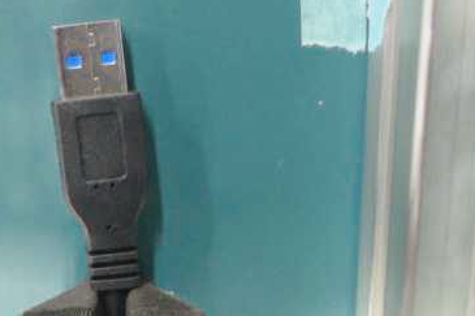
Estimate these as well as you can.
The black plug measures 1.3 centimeters across.
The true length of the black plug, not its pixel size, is 4.0 centimeters.
